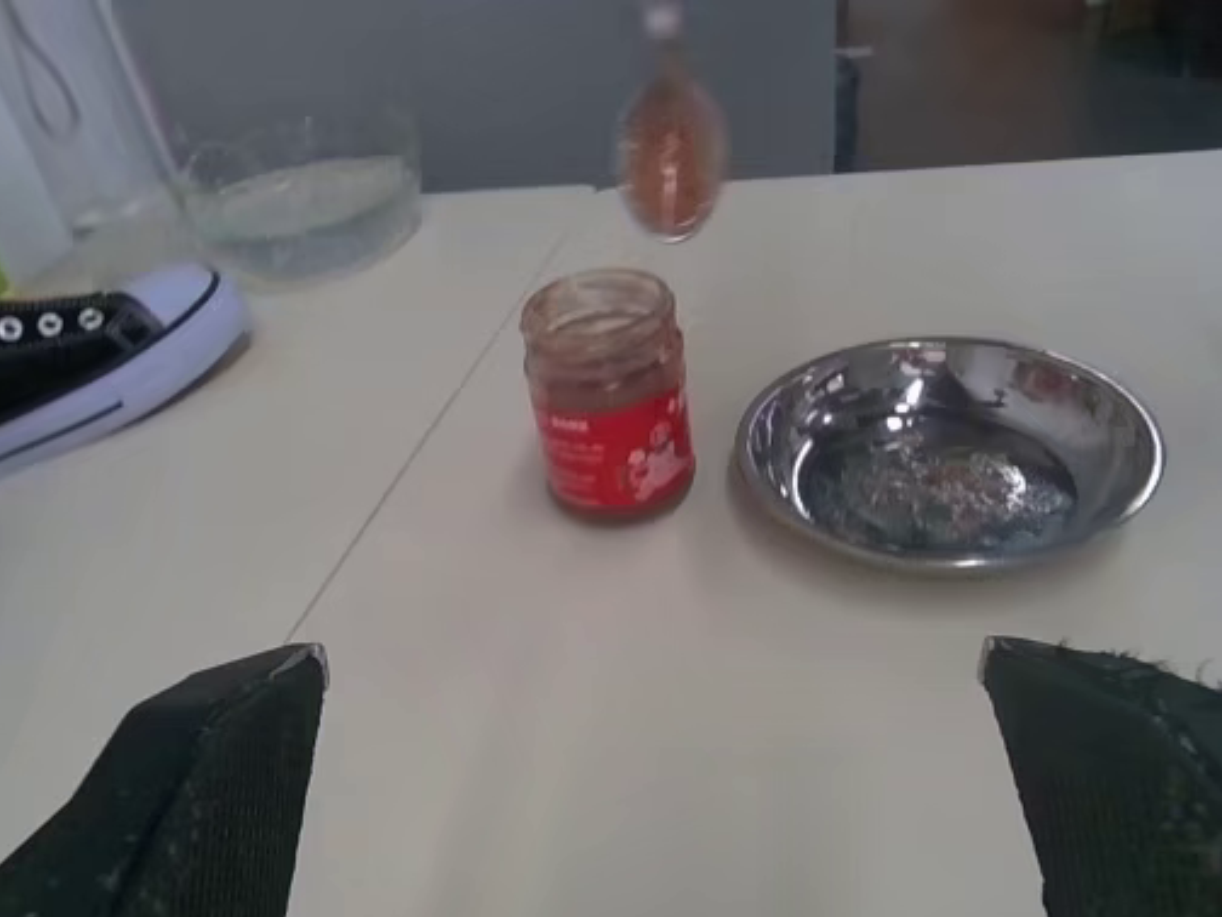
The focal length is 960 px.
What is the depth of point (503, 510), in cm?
38.9
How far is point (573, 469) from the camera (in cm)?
34.5
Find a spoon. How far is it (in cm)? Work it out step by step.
Position in the image: (670, 158)
Edge pixels: (621, 121), (723, 121)
Size in pixels = 723 - 621 = 102 px
Real size ~ 2.8 cm
Depth = focal length * real size / size in pixels = 960 * 2.8 / 102 = 26.4 cm
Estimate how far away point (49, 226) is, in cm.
70.4
